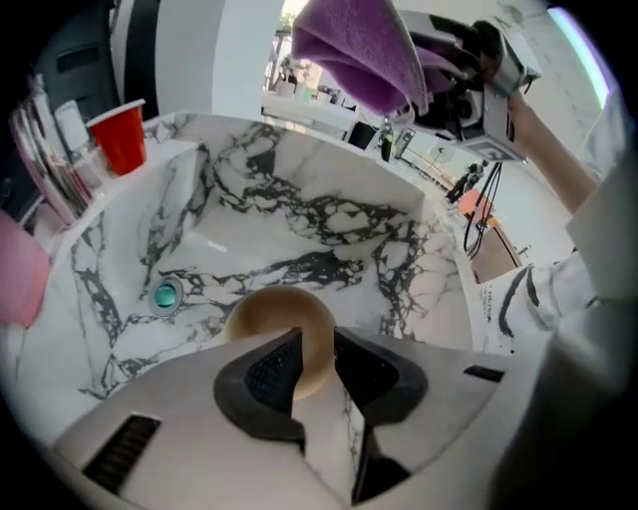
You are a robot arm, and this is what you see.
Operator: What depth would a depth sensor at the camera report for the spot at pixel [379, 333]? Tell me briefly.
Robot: Close to 5.8 inches.
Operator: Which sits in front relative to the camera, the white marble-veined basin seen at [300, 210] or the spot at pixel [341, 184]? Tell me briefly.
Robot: Looks like the spot at pixel [341, 184].
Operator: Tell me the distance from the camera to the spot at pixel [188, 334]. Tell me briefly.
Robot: Close to 5.6 inches.
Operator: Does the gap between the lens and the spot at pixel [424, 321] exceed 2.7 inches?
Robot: Yes
